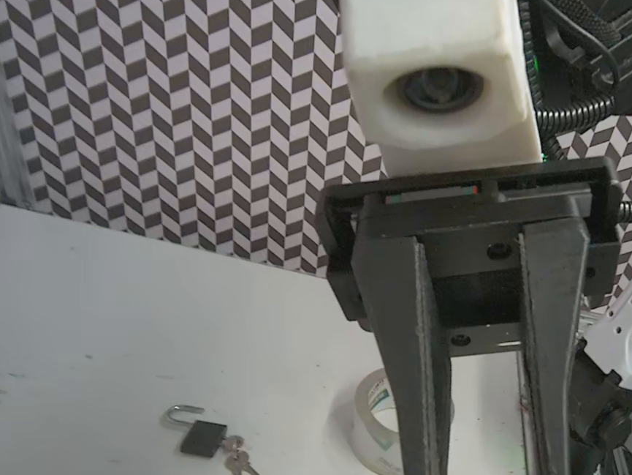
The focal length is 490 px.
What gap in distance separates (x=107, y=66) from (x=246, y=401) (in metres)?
0.450

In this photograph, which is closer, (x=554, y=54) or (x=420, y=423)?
(x=420, y=423)

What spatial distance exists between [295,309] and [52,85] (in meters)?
0.408

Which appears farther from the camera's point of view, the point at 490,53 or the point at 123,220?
the point at 123,220

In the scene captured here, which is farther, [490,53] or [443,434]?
[443,434]

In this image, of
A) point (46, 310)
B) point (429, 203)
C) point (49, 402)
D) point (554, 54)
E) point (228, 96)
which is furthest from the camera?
point (228, 96)

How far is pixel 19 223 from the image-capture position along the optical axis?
0.785m

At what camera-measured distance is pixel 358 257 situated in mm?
153

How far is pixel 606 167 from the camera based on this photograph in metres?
0.141

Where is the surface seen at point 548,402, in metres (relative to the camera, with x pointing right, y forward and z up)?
(0.059, 0.114, -0.040)

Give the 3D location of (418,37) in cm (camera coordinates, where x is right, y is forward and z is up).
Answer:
(2.0, 9.3, 3.4)

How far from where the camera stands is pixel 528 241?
133mm

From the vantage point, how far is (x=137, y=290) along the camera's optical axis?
2.254ft

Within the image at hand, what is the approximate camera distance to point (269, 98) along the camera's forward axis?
0.727m

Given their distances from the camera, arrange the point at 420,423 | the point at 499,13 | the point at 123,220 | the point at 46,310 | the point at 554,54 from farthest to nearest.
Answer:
the point at 123,220
the point at 46,310
the point at 554,54
the point at 420,423
the point at 499,13

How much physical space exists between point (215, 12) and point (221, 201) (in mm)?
239

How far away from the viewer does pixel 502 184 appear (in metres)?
0.152

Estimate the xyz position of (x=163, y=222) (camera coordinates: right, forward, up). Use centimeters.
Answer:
(-20.7, 85.7, 1.1)

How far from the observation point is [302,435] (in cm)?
51.0

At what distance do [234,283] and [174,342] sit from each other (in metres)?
0.118

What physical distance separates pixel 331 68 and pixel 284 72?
0.061 metres

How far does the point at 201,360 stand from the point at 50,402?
0.411ft

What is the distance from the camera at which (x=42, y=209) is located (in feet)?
2.937
